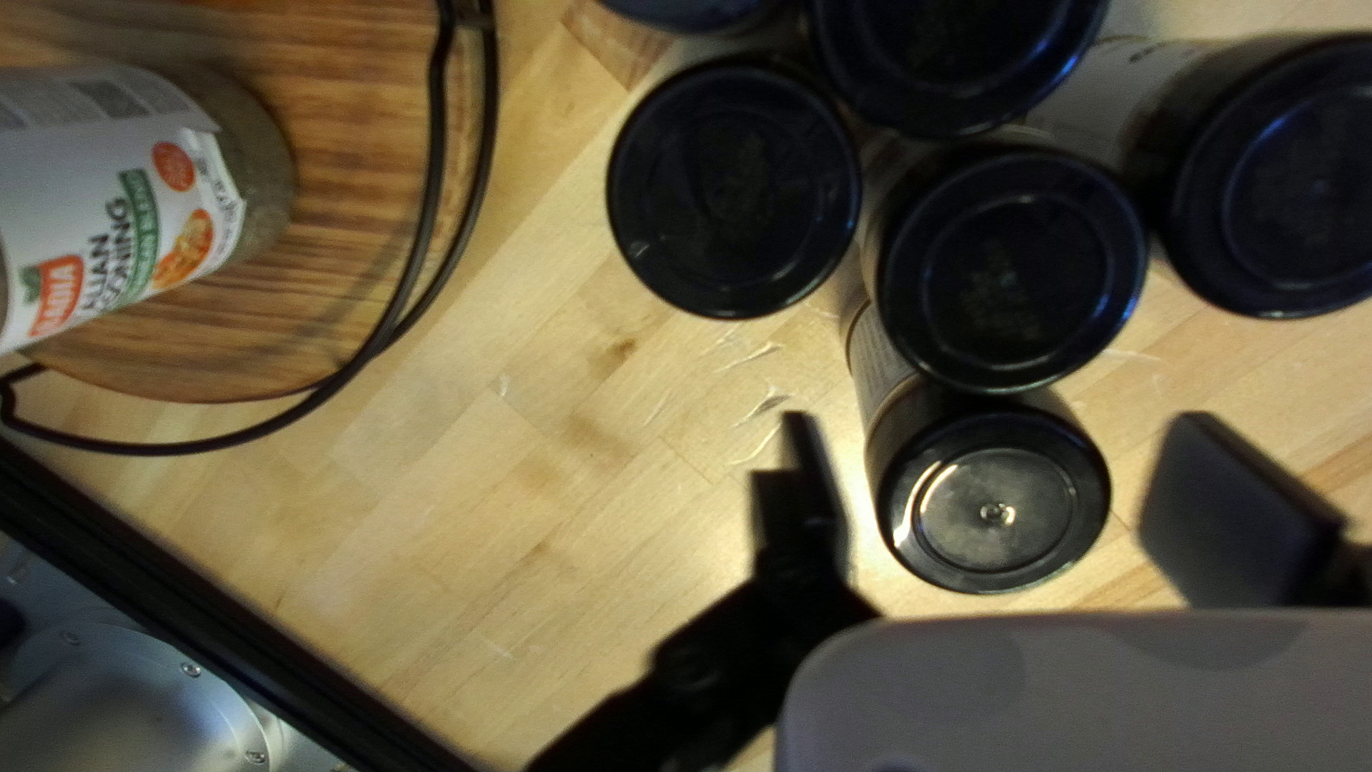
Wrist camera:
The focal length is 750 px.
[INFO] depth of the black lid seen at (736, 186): 12.7 centimeters
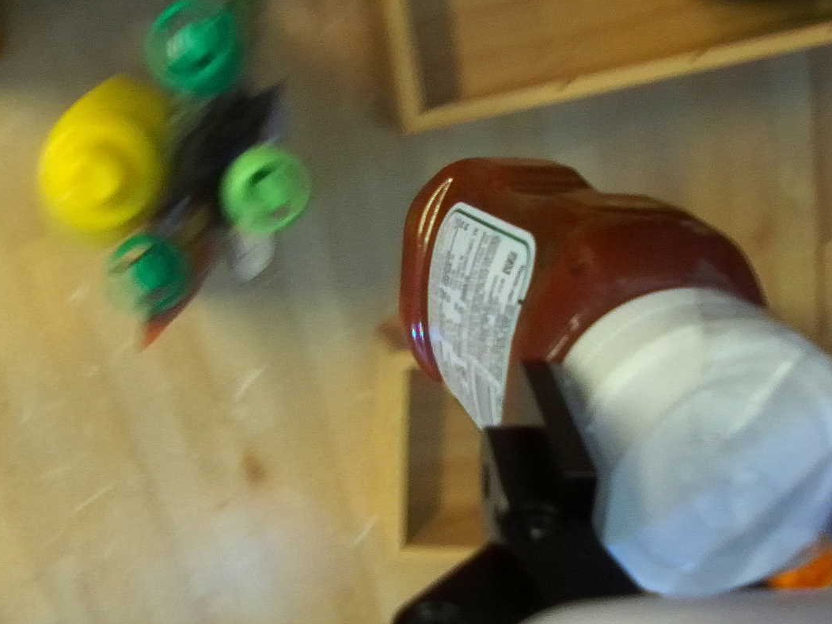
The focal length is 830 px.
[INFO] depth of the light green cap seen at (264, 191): 31.8 centimeters
